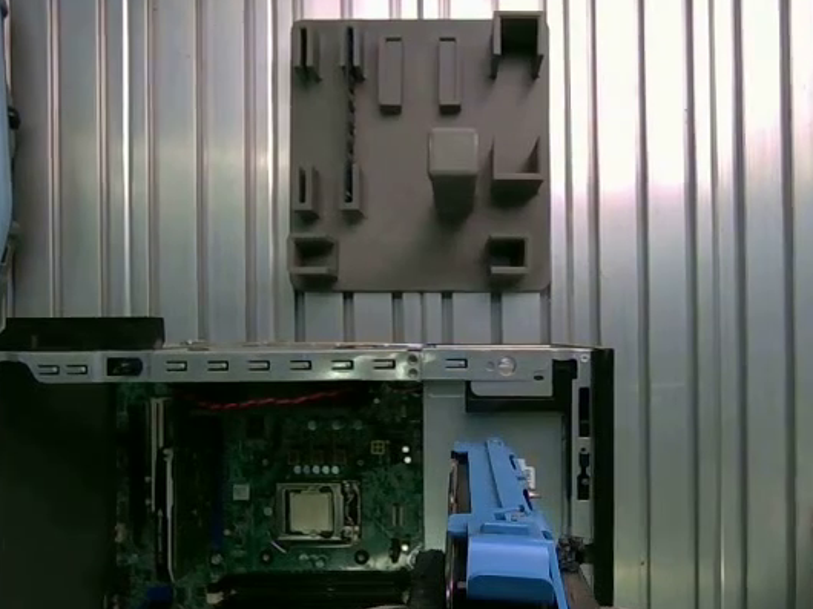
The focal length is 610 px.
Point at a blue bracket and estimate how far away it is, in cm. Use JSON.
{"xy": [499, 562], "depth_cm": 12.0}
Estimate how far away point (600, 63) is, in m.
0.490
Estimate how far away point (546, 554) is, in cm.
12.2
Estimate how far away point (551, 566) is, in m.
0.122
